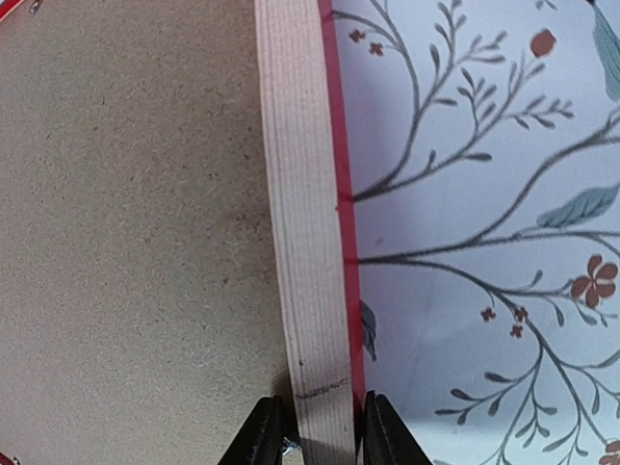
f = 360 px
Give me the depth of point (59, 75).
4.1 inches.
Is point (544, 88) nearer the camera than point (164, 139), or is it the reverse?
Point (544, 88).
Of point (527, 430) and point (66, 280), which one is farther from the camera?
Point (66, 280).
i need the depth for point (62, 98)
4.1 inches.
